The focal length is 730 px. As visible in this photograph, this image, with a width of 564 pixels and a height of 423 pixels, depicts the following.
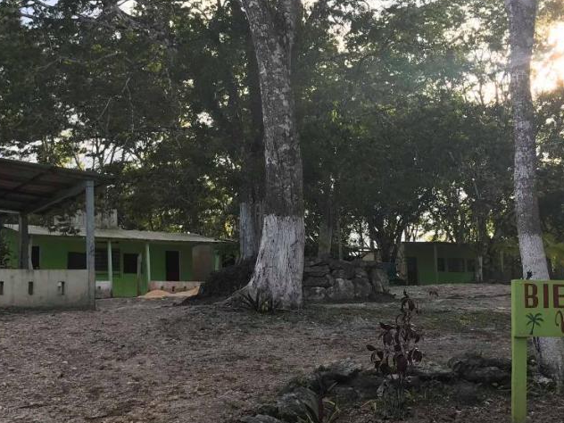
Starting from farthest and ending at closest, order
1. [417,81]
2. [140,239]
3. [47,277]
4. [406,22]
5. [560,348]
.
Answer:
[140,239]
[417,81]
[406,22]
[47,277]
[560,348]

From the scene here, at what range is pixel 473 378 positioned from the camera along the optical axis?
6394 millimetres

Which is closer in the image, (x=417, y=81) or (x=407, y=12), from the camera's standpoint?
(x=407, y=12)

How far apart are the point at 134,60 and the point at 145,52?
0.37 meters

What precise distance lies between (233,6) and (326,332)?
1124cm

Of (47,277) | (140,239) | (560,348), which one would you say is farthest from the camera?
(140,239)

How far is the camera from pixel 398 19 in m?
20.7

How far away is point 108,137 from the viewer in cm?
2131

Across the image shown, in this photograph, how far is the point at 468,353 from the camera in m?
6.74

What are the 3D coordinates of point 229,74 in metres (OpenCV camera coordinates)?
(-1.31, -3.45, 18.69)

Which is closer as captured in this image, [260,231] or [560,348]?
[560,348]

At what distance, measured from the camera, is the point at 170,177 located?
26.1 metres

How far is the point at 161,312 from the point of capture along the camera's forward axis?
13.1 metres

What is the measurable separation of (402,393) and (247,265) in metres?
11.5

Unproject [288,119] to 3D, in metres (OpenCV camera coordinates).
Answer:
(0.13, -1.69, 13.54)

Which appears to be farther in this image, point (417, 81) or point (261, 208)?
point (417, 81)

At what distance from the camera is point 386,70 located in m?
22.4

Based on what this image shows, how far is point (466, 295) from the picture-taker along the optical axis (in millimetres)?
18766

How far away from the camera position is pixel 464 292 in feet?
66.9

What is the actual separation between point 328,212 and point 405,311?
24017mm

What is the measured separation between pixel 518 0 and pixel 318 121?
1294 centimetres

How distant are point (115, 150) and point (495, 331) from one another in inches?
783

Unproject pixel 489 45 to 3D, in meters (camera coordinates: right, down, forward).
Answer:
(8.27, -6.61, 29.14)
